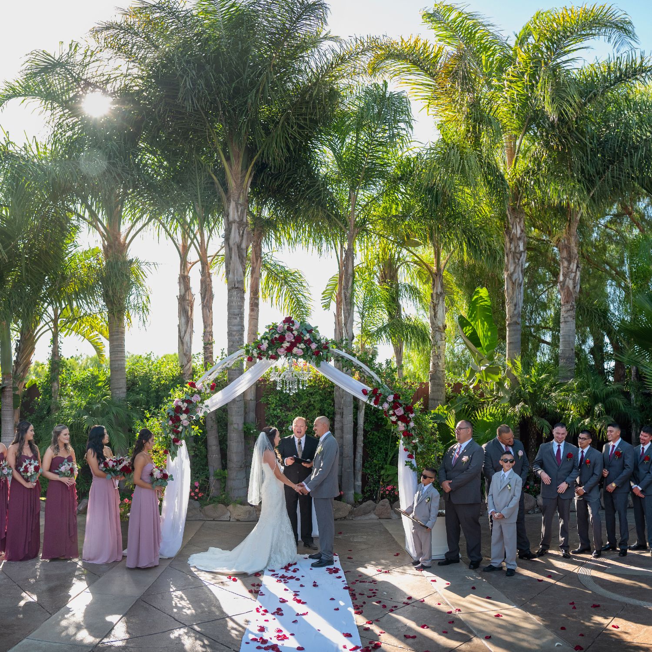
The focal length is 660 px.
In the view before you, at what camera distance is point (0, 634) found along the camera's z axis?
6.14m

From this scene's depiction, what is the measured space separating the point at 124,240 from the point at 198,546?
6.45m

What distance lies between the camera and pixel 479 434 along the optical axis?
12.2m

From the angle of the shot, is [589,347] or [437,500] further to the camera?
[589,347]

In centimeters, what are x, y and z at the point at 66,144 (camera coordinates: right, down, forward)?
(-475, -332, 1214)

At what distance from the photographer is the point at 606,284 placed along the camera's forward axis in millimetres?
18656

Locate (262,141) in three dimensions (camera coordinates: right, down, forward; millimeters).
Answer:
(-1191, -3451, 12406)

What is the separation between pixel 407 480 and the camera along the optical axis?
9.42 m

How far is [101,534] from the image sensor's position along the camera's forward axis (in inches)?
347

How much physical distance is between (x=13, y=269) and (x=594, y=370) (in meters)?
13.3

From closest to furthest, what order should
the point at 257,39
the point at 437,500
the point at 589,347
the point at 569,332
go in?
the point at 437,500
the point at 257,39
the point at 569,332
the point at 589,347

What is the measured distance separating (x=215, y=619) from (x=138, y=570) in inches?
86.7

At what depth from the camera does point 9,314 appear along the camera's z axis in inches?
482

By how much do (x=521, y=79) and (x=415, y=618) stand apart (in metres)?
10.9

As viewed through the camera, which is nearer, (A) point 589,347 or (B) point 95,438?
(B) point 95,438

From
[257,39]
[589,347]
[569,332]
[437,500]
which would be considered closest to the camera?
[437,500]

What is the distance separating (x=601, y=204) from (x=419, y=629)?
34.2 feet

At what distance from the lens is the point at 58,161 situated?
11.7 m

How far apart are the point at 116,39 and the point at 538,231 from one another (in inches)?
446

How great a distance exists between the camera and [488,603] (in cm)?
709

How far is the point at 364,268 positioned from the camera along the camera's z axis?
17609mm

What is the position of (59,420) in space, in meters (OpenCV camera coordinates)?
(-5.12, 1.83, 12.77)

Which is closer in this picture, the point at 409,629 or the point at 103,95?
the point at 409,629
